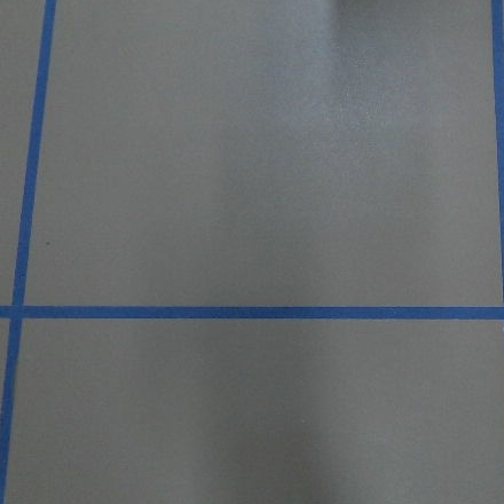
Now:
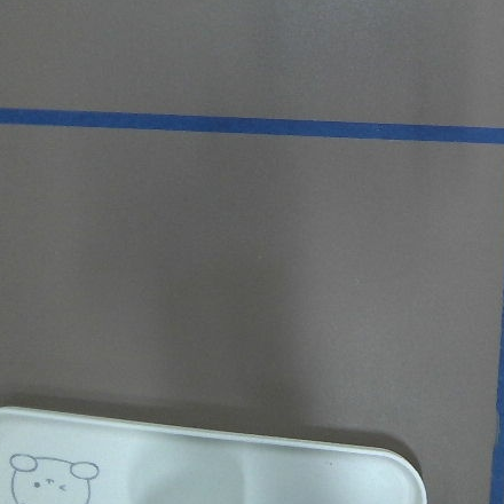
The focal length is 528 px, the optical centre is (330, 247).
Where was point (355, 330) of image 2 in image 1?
[385, 485]
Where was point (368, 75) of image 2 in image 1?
[383, 269]
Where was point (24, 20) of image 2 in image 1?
[116, 238]
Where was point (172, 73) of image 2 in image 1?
[229, 274]
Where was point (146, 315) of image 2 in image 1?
[204, 477]
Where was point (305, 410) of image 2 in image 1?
out of view
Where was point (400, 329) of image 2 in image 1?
[424, 482]
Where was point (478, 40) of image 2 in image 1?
[467, 240]
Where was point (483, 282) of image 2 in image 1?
[492, 437]
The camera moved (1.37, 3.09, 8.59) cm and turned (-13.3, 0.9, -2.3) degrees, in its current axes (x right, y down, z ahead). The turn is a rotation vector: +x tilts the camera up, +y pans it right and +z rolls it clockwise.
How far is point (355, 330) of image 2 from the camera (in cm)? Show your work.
Match in image 1: (385, 485)
Lens distortion: small
Corrected for the turn = (385, 485) rotated by (13.3, -0.9, 2.3) degrees = (366, 351)
Disparity in y = 351 − 330 = 21 px
Pixels from centre = 351 − 247 = 104 px
Depth = (focal length × move down − pixels from centre × move ahead) / disparity = (528 × 3.09 − 104 × 8.59) / 21 = (1631.52 − 893.36) / 21 = 738.16 / 21 = 35.2 cm
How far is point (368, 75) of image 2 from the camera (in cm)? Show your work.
Match in image 1: (383, 269)
Lens distortion: small
Corrected for the turn = (383, 269) rotated by (13.3, -0.9, 2.3) degrees = (377, 147)
Disparity in y = 147 − 75 = 72 px
Pixels from centre = 147 − 247 = -100 px
Depth = (focal length × move down − pixels from centre × move ahead) / disparity = (528 × 3.09 − (-100) × 8.59) / 72 = (1631.52 − (-859)) / 72 = 2490.52 / 72 = 34.6 cm
